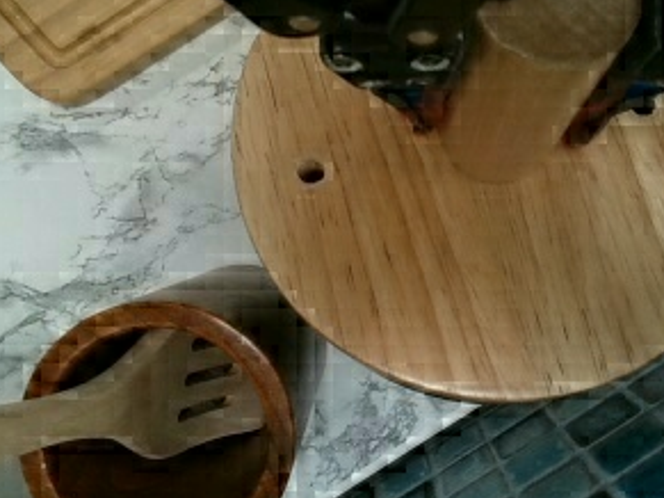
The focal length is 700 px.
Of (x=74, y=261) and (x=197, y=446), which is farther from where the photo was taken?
(x=74, y=261)

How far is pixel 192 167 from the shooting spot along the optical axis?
0.373m

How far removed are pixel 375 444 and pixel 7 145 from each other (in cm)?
24.9

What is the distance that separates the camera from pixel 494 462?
1.086ft

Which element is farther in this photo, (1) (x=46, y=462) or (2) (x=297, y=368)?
(2) (x=297, y=368)

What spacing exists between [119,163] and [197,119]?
0.153 ft

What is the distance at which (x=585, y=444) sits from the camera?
0.968 ft

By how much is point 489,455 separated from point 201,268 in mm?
175

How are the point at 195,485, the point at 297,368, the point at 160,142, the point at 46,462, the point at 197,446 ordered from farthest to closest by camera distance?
the point at 160,142 → the point at 197,446 → the point at 195,485 → the point at 297,368 → the point at 46,462

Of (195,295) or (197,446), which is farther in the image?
(197,446)

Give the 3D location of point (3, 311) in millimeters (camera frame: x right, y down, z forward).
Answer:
(-173, 33, 384)

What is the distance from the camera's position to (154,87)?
37.2 cm

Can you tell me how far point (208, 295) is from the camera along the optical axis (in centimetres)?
26.0

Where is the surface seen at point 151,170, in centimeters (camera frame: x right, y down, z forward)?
(-9.4, -4.1, 37.5)

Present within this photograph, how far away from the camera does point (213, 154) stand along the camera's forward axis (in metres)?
0.373

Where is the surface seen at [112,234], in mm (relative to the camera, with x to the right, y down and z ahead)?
(-115, -8, 378)

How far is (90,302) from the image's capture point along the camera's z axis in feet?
1.249

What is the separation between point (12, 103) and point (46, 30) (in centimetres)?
4.6

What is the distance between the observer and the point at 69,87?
356 mm

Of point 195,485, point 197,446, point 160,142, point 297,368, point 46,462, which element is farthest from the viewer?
point 160,142

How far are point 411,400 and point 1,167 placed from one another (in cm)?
24.8

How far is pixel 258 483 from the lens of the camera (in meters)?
0.235

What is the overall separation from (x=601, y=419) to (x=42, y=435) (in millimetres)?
225
